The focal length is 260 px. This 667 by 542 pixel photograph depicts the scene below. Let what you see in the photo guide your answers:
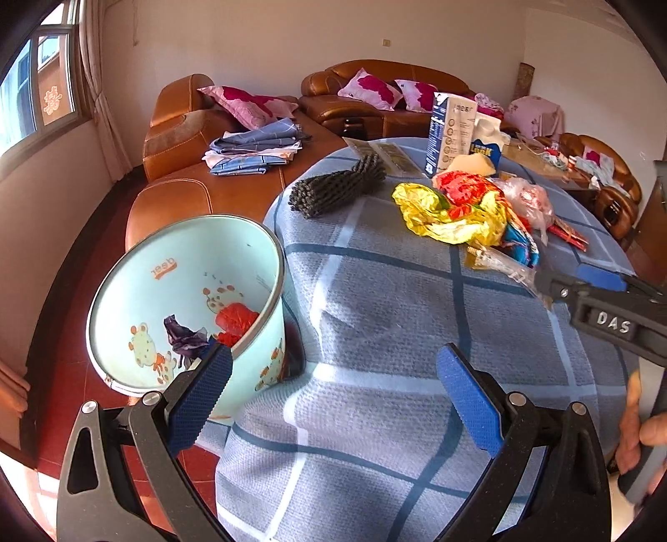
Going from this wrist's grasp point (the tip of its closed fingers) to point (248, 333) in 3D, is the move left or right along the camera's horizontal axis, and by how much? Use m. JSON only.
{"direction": "left", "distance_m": 0.058}

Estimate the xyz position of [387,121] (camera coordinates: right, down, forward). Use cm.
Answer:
(39.9, -113.8, 164.7)

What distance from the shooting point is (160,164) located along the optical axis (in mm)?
892

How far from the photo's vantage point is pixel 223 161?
2.678 feet

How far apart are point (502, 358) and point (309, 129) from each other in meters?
1.41

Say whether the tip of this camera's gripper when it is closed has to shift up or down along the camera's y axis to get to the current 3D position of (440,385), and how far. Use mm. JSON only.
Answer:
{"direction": "down", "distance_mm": 30}

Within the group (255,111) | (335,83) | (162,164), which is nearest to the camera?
(162,164)

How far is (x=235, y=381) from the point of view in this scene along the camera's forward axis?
0.593 ft

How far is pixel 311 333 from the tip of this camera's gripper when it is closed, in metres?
0.05

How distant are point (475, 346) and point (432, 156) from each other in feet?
0.96

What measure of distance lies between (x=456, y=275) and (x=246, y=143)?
933mm

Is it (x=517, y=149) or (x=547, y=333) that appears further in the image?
(x=517, y=149)

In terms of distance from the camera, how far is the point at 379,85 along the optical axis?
5.818ft

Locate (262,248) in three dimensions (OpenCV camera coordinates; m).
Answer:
(-0.077, -0.027, 0.268)

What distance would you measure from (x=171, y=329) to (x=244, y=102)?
4.503ft

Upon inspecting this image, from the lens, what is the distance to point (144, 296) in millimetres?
261

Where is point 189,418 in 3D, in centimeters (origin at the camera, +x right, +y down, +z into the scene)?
(-4.7, 4.7, 6.5)

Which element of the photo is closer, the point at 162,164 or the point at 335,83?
the point at 162,164

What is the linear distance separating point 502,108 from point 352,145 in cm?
301.2

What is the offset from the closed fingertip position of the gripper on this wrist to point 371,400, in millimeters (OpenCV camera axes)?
(21, 36, 1)

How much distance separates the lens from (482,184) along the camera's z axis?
23.2cm

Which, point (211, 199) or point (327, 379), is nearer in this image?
point (327, 379)

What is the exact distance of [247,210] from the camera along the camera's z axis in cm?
77.2

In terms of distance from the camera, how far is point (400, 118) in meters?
1.67

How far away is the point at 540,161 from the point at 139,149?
3.33 metres

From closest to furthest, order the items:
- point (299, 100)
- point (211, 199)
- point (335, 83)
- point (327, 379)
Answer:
point (327, 379) < point (211, 199) < point (335, 83) < point (299, 100)

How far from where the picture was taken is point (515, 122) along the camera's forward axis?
2.41m
